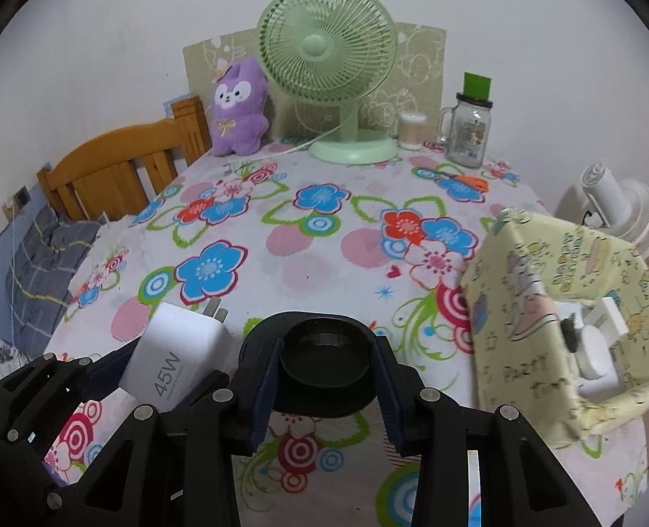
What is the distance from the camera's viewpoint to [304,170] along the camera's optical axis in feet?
1.44

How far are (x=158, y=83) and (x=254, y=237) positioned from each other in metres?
0.60

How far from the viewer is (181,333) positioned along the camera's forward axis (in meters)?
0.12

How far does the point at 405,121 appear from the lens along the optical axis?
1.544 ft

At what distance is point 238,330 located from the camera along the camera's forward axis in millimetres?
219

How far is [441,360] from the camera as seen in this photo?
0.617 ft

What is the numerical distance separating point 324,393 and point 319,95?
41.2 centimetres

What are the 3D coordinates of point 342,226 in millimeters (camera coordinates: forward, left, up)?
(317, -21, 44)

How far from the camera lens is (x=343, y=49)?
0.932 feet

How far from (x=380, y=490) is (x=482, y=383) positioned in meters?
0.10

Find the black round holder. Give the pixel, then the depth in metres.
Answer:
(325, 361), 0.117 metres

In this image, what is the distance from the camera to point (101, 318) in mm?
230

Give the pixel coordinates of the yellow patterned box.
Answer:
(564, 325)

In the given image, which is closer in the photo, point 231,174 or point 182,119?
point 231,174

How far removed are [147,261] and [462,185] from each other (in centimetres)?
48.1

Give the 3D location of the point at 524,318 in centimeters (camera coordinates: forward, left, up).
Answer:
(11.7, -11.0, -2.9)

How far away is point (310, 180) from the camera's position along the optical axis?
0.41m

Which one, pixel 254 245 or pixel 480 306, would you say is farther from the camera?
pixel 254 245

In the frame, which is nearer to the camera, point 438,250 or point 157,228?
point 438,250
